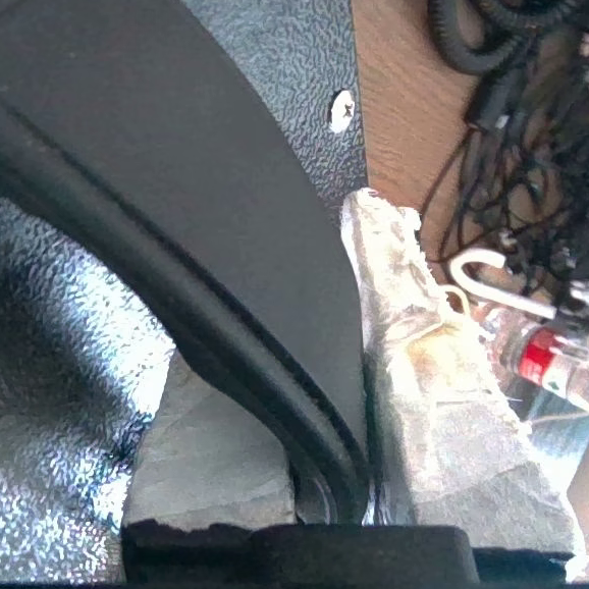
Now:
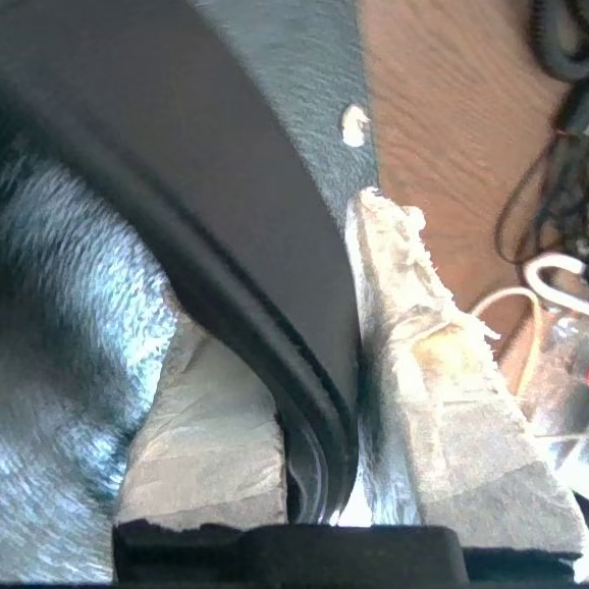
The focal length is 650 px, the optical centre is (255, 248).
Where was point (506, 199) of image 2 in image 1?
[423, 197]
